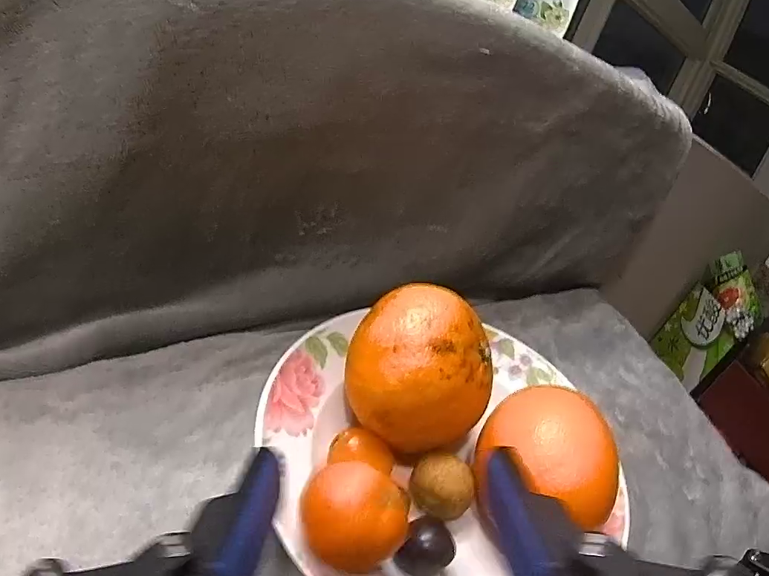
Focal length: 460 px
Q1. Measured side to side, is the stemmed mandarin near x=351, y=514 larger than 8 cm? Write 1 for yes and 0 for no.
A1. 0

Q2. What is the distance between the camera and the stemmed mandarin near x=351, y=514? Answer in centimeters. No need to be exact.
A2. It's roughly 13 cm from the lens.

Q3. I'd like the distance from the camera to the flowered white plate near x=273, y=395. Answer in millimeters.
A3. 180 mm or so.

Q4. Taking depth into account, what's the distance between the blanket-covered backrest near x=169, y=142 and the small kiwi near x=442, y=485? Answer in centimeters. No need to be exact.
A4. Around 17 cm, point to point.

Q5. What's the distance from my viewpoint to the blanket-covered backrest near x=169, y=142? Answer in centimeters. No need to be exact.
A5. Depth: 15 cm.

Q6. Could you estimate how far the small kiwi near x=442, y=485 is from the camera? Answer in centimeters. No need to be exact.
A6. Roughly 18 cm from the viewpoint.

